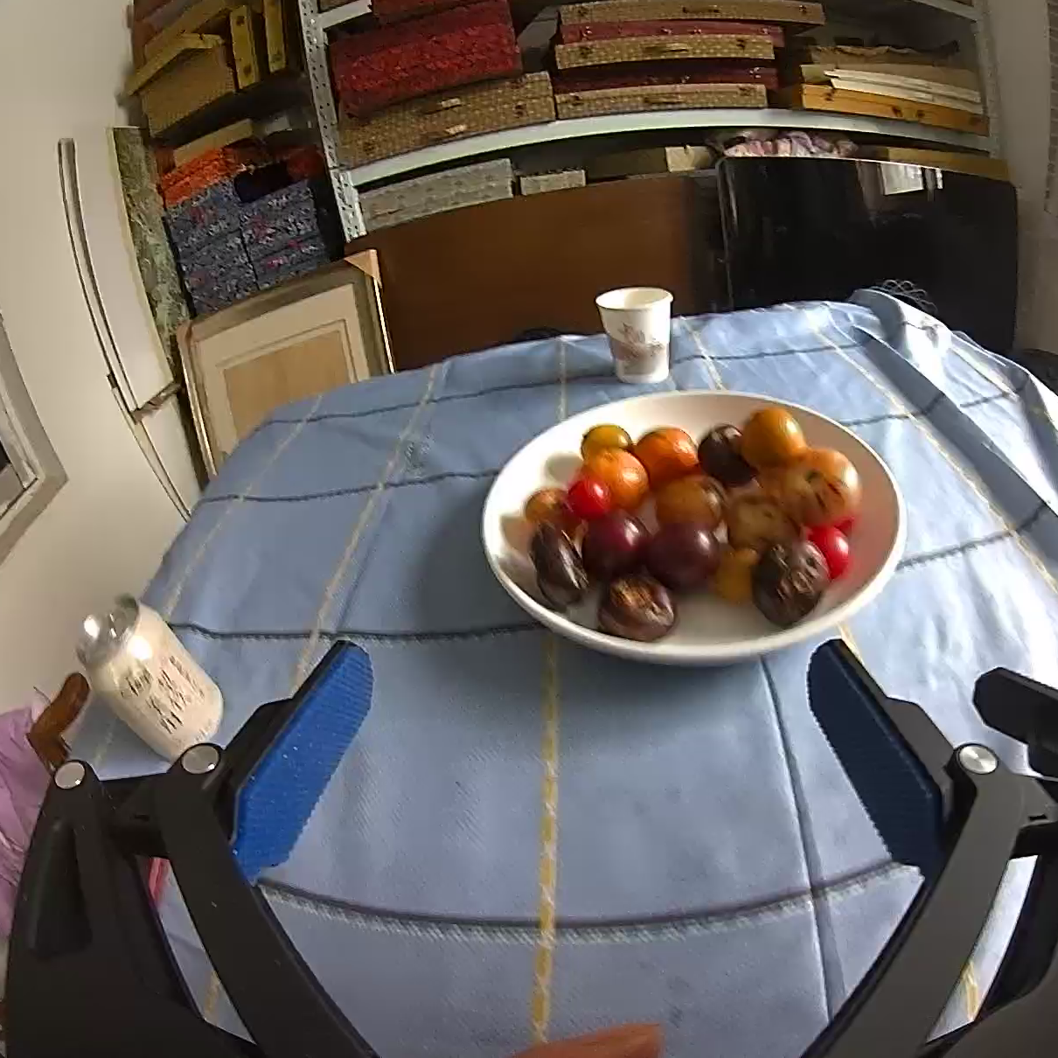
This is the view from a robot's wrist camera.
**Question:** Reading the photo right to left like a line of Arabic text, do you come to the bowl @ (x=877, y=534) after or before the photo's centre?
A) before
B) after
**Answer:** A

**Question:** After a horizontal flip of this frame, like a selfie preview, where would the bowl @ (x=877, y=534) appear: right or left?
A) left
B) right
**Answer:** A

